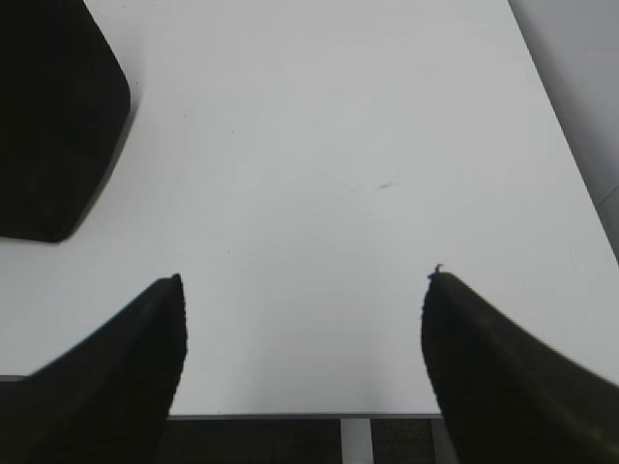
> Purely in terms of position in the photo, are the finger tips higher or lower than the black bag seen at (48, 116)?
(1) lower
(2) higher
(1)
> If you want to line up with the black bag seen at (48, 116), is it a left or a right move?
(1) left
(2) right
(1)
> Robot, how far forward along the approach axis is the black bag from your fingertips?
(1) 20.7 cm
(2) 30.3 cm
(1)
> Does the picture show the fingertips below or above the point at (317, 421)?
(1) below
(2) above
(2)
